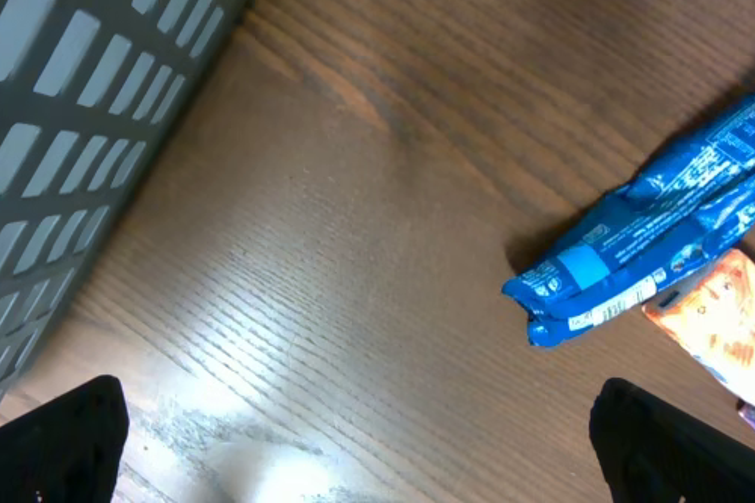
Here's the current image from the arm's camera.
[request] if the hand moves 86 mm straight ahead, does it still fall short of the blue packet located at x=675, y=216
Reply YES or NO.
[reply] YES
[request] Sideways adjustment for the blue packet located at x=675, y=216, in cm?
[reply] Looks like 16.9 cm right.
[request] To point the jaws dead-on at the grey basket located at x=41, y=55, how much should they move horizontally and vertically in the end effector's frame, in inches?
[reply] Move 3.3 in left and 2.3 in up.
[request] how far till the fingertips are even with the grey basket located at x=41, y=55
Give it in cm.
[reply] Approximately 6.9 cm.
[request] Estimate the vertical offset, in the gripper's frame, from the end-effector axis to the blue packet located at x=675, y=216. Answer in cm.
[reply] It's 3.3 cm down.
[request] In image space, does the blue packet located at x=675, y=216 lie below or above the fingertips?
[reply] The blue packet located at x=675, y=216 appears above the fingertips in the photo.
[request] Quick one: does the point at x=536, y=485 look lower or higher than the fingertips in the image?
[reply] In the image, the point at x=536, y=485 appears lower than the fingertips.
